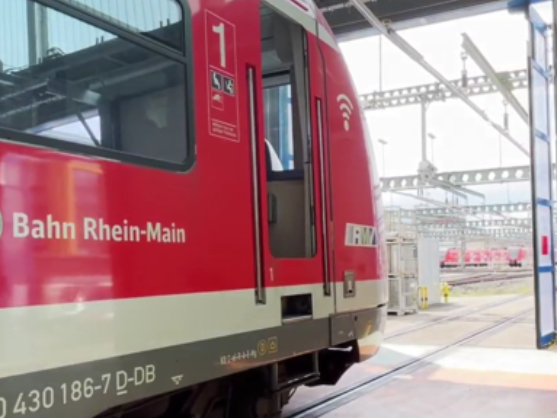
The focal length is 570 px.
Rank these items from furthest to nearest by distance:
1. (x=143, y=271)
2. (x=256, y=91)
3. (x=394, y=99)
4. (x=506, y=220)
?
(x=506, y=220)
(x=394, y=99)
(x=256, y=91)
(x=143, y=271)

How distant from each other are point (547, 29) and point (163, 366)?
8.37 meters

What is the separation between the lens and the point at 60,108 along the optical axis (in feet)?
7.24

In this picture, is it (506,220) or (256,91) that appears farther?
(506,220)

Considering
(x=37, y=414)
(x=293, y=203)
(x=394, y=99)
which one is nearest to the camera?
(x=37, y=414)

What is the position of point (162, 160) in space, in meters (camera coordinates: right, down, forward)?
(-0.47, -0.20, 2.49)

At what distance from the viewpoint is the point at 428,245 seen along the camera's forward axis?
45.4 feet

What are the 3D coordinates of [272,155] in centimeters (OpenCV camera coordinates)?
(-2, -36, 388)

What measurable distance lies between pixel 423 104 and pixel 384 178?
5407mm

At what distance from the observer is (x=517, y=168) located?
14.2 metres

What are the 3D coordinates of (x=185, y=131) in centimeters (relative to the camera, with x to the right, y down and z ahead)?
(-40, -34, 261)

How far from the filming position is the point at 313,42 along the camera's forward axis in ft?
12.5

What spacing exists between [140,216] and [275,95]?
207cm

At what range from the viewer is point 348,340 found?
145 inches

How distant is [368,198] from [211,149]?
1.76 metres

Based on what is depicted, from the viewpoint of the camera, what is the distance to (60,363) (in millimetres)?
2016

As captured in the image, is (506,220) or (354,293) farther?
(506,220)

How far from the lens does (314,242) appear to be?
3.49m

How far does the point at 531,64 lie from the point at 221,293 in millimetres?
7093

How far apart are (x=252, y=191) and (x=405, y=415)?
9.17ft

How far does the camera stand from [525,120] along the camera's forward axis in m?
11.9

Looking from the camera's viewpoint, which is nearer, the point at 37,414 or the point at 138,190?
the point at 37,414

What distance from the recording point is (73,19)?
2.27m
